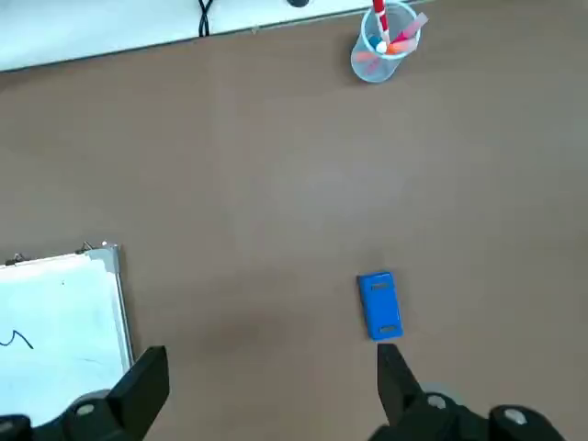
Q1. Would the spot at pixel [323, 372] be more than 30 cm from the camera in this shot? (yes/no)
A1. Yes.

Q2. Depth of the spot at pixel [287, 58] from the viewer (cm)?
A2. 61.7 cm.

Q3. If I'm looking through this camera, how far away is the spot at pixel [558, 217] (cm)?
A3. 62.1 cm.

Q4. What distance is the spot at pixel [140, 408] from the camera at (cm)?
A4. 11.4 cm.

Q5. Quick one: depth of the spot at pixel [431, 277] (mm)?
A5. 618 mm.

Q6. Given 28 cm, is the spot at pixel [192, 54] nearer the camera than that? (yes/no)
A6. No.

